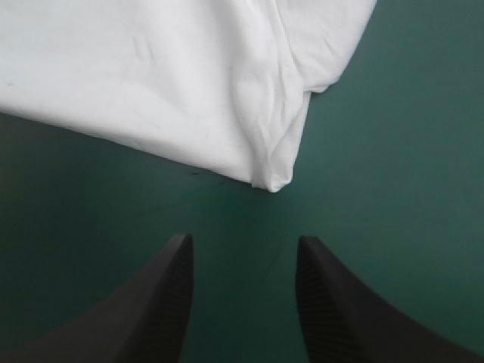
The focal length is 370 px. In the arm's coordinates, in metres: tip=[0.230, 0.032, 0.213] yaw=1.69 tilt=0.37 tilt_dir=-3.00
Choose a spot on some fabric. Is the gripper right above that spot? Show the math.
Fabric: pixel (204, 83)
Spot straight below the gripper: (243, 212)
Gap right in the picture ≈ -0.028 m
Gap up in the picture ≈ 0.085 m
Picture right, in the arm's axes = (cos(yaw), sin(yaw)) = (cos(1.69), sin(1.69)) = (-0.119, 0.993)
Picture up, in the arm's axes = (-sin(yaw), cos(yaw)) = (-0.993, -0.119)
Move = gap right * picture right + gap up * picture up = -0.028 * (-0.119, 0.993) + 0.085 * (-0.993, -0.119) = (-0.081, -0.038) m
Target = tip + move = (0.230, 0.032) + (-0.081, -0.038) = (0.149, -0.006) m
Length of the move = sqrt((-0.081)^2 + (-0.038)^2) = 0.089 m
Lined up (within 0.02 m)? 0.089 >= 0.02, so no
